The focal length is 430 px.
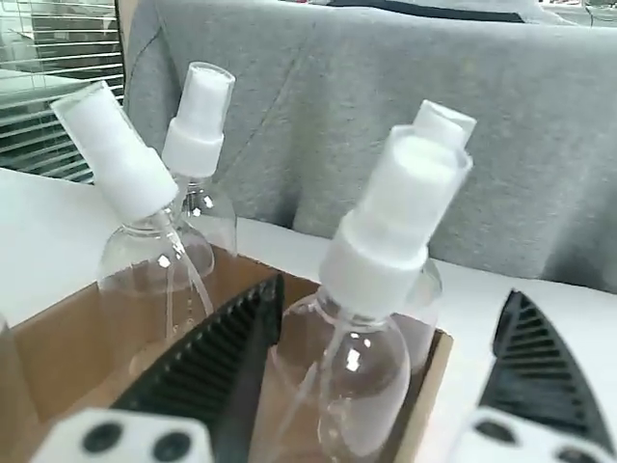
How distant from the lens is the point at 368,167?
33.9 cm

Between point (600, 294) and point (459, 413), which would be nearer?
point (459, 413)

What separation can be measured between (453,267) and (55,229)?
0.319 meters

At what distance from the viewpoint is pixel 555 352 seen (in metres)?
0.096

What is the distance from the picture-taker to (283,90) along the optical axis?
33.2cm

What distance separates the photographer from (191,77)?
167 mm

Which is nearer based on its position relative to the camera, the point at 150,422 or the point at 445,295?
the point at 150,422

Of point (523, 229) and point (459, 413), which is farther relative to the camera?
point (523, 229)

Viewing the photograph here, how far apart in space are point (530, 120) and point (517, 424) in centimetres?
26.2

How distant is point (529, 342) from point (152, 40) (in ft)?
1.202

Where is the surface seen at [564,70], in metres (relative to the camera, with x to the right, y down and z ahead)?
(0.155, -0.101, 0.272)

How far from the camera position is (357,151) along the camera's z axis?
335 mm

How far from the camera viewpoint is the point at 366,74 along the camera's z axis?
30.6cm

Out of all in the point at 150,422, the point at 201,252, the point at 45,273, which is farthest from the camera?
the point at 45,273

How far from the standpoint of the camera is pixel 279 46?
32.0cm

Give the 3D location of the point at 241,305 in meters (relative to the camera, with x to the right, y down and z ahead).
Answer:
(-0.020, 0.019, 0.114)

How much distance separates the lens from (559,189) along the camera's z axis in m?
0.310

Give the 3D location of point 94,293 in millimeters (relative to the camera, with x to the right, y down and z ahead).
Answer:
(-100, 28, 197)

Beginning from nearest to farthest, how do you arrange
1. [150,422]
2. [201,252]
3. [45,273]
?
[150,422], [201,252], [45,273]

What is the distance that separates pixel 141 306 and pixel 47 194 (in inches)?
11.54

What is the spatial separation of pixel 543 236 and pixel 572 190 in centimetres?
4.2

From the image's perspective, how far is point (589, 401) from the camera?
0.271 ft

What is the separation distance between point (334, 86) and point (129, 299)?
8.52 inches
